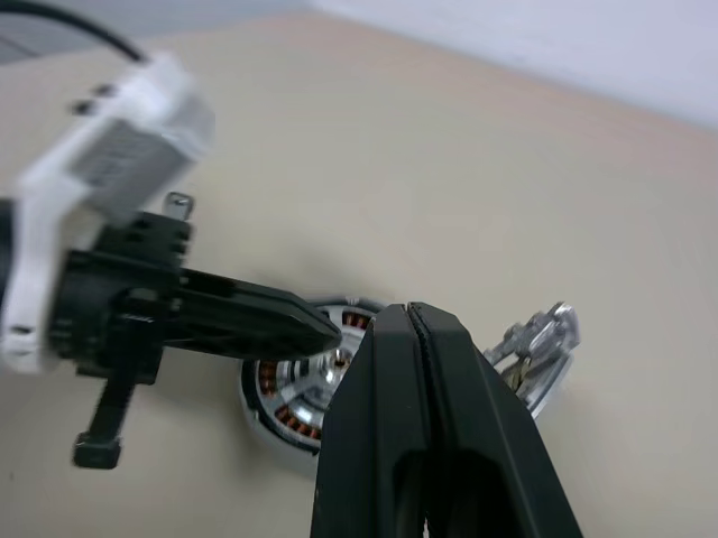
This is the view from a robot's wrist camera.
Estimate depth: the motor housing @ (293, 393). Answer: The depth is 20.3 centimetres.
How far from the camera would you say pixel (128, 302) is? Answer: Close to 15.6 centimetres.
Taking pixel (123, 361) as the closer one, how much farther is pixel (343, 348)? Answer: 6.3 centimetres, approximately.
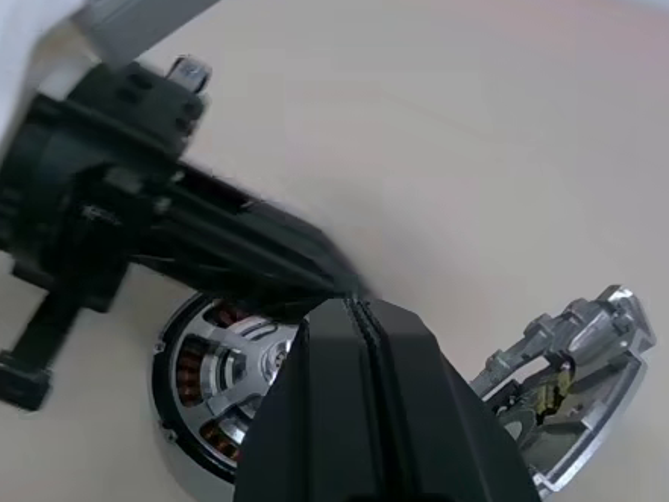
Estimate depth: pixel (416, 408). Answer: The depth is 6.7 centimetres.
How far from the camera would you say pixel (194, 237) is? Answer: Close to 15.0 centimetres.
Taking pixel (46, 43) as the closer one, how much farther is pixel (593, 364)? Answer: 2.7 centimetres, approximately.
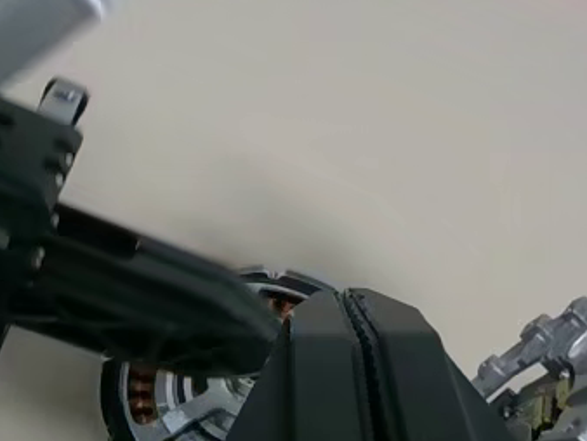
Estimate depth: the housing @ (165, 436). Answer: The depth is 18.8 centimetres.
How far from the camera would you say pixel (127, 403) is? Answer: Close to 19.3 centimetres.
